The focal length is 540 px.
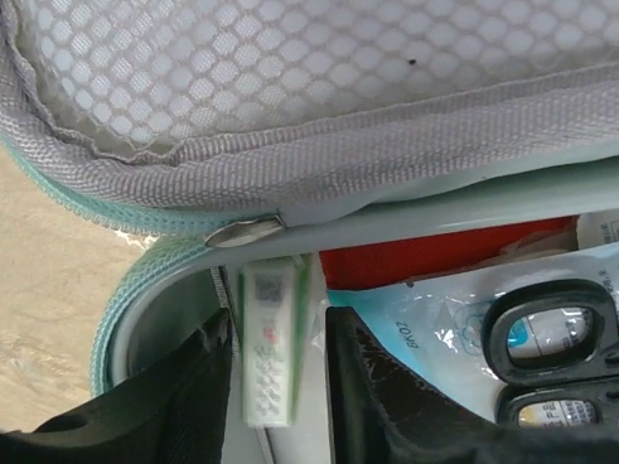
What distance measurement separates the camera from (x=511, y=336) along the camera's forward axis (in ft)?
0.457

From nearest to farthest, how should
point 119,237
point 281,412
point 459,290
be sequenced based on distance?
point 459,290
point 281,412
point 119,237

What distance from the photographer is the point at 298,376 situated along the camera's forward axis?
0.159m

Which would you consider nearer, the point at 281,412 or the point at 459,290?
the point at 459,290

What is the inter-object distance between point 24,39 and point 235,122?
38 mm

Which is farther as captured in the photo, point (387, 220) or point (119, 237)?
point (119, 237)

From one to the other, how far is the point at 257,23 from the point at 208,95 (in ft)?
0.041

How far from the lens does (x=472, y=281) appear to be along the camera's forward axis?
0.137m

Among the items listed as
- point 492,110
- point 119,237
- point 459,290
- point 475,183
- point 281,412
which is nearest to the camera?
point 492,110

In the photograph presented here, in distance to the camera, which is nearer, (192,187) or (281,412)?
(192,187)

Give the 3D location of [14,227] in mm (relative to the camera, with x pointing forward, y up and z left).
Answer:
(193, 2, 105)

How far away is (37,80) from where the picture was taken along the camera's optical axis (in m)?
0.086

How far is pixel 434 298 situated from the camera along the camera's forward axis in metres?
0.142

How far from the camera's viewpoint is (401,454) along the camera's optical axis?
58 millimetres

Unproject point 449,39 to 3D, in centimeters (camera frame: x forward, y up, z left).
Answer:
(7.5, 2.7, -1.9)

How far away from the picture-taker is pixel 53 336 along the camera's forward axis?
0.693 feet

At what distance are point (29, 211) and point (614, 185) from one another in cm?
18.0

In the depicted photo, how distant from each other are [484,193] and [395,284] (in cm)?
5.7

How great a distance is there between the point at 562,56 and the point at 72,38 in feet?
0.238

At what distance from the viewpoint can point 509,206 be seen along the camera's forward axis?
92mm

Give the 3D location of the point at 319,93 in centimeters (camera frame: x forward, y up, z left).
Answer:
(7.7, 2.0, -0.1)

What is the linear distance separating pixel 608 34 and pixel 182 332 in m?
0.106

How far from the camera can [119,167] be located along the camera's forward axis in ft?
0.264
